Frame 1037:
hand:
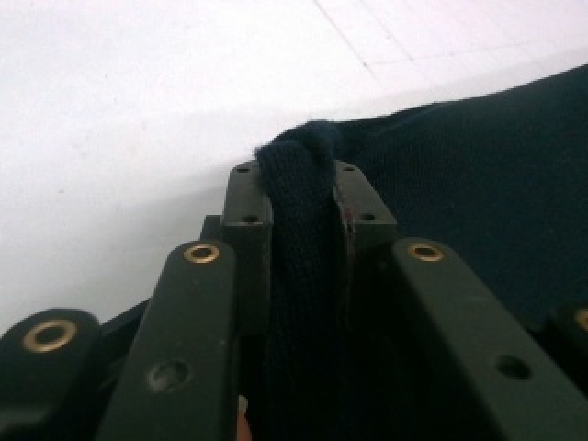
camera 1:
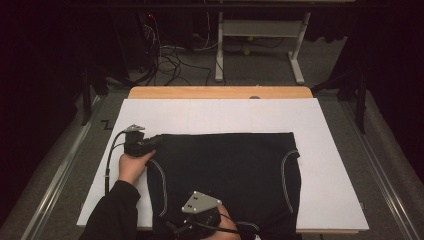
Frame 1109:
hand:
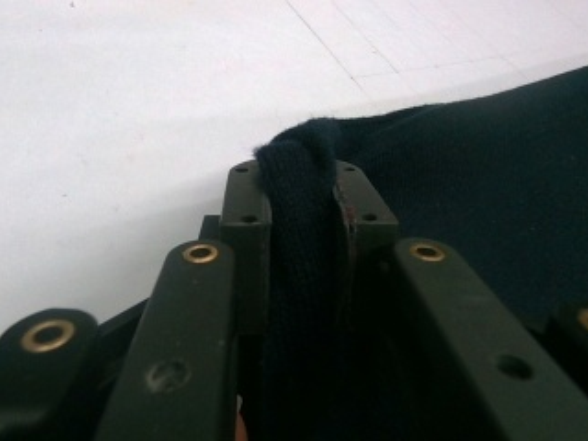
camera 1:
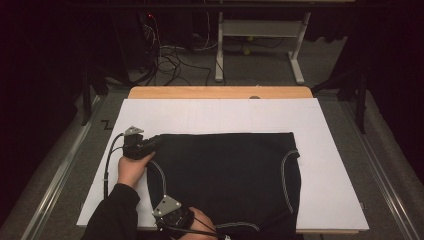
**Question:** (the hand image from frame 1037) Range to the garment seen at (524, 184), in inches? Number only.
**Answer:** 6.7

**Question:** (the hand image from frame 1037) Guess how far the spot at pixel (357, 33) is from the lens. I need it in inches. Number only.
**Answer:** 8.1

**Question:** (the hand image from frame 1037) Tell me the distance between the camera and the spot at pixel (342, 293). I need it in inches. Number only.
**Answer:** 3.4

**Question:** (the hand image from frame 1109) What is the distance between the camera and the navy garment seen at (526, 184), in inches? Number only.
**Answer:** 6.8

